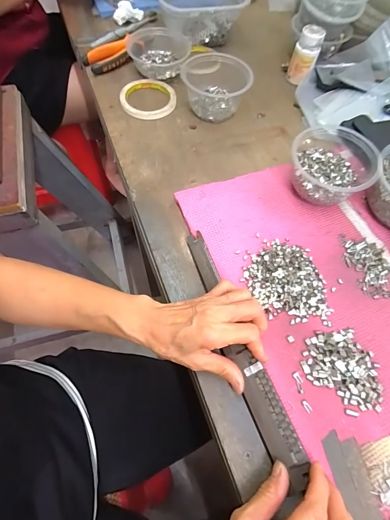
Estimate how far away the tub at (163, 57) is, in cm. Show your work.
Endpoints: (126, 49), (191, 49)
Actual span ≈ 12.1 cm
Span in pixels = 191 - 126 = 65 px
Focal length ≈ 290 px
Depth = focal length × actual span / span in pixels = 290 × 12.1 / 65 = 54.0 cm
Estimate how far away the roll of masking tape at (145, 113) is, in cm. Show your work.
Endpoints: (119, 99), (176, 99)
Actual span ≈ 10.3 cm
Span in pixels = 176 - 119 = 57 px
Depth = focal length × actual span / span in pixels = 290 × 10.3 / 57 = 52.4 cm
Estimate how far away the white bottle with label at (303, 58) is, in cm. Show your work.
Endpoints: (316, 25), (293, 84)
Actual span ≈ 11.8 cm
Span in pixels = √((316 - 293)² + (84 - 25)²) = 63 px
Depth = focal length × actual span / span in pixels = 290 × 11.8 / 63 = 54.3 cm
